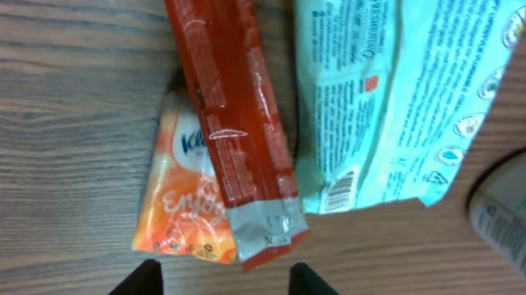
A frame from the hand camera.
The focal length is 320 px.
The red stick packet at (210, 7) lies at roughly 9.9 centimeters from the camera.
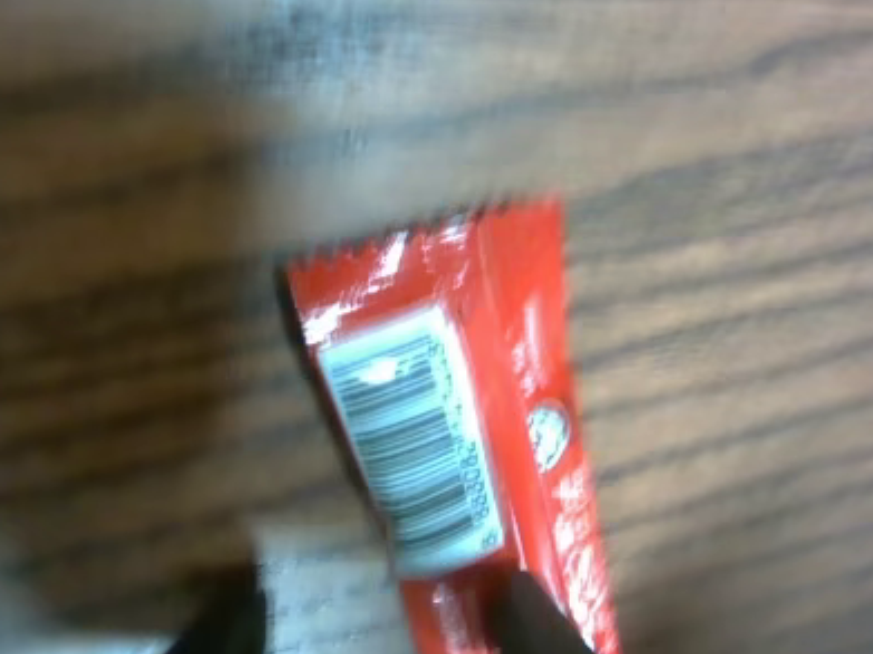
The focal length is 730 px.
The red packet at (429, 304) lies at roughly 9.0 centimeters from the camera.
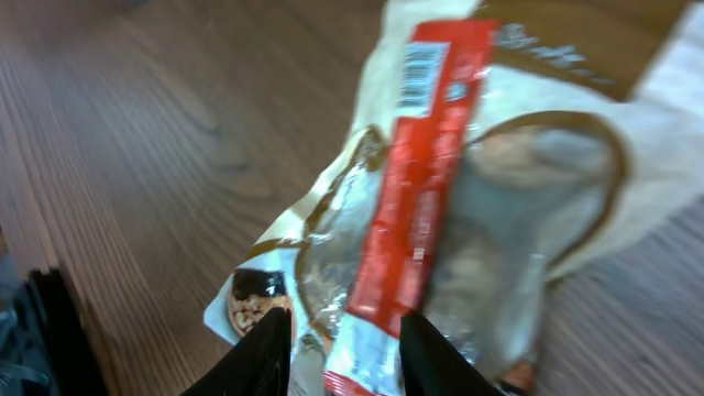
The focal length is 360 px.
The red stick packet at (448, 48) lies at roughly 14.1 centimeters from the camera.
